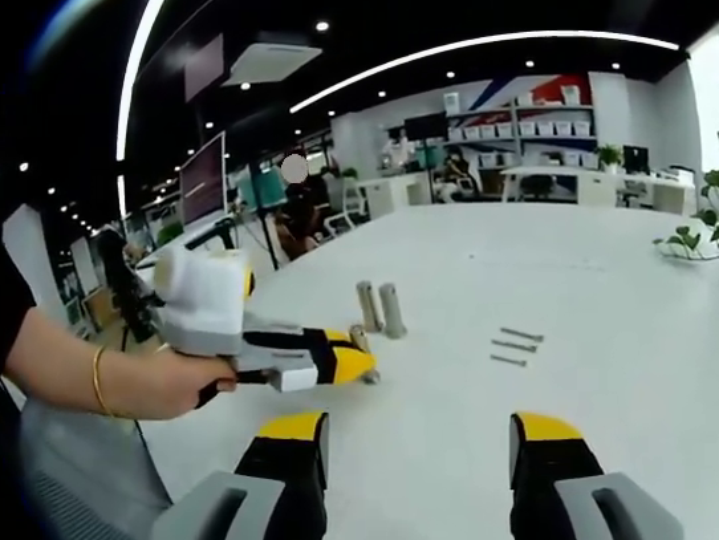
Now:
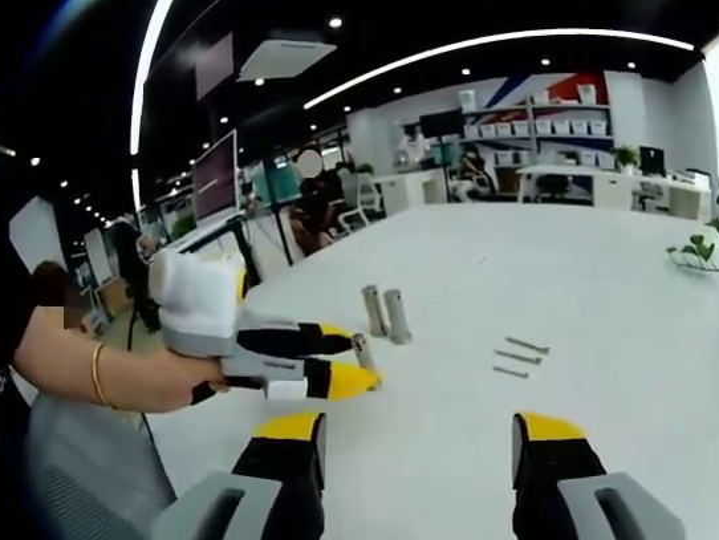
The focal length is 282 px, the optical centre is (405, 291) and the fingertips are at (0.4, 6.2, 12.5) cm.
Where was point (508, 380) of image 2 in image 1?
[505, 368]
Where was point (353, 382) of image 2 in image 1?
[357, 368]
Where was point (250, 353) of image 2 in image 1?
[258, 348]
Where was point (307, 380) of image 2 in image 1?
[316, 367]
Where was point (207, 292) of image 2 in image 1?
[216, 288]
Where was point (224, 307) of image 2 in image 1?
[233, 302]
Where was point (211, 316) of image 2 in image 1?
[220, 312]
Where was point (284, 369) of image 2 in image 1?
[295, 358]
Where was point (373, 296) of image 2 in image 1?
[367, 292]
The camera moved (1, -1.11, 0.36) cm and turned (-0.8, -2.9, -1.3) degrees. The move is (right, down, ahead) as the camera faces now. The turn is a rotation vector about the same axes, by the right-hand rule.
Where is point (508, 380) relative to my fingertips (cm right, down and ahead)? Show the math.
Same point in image 1: (505, 368)
Lens distortion: too large to triangulate
Depth by eye ≈ 25.3 cm
Right of the camera ≈ 10.1 cm
Down from the camera ≈ 8.7 cm
From the fingertips = (right, down, depth) - fingertips = (10.1, 8.7, 25.3) - (0.4, 6.2, 12.5) = (9.7, 2.5, 12.8) cm
Between the fingers? no
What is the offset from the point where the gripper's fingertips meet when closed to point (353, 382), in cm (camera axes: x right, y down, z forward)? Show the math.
Same point in image 1: (357, 368)
Lens distortion: too large to triangulate
Depth by eye ≈ 20.6 cm
Right of the camera ≈ -4.0 cm
Down from the camera ≈ 7.0 cm
From the fingertips = (right, down, depth) - fingertips = (-4.0, 7.0, 20.6) - (0.4, 6.2, 12.5) = (-4.4, 0.8, 8.1) cm
Between the fingers? no
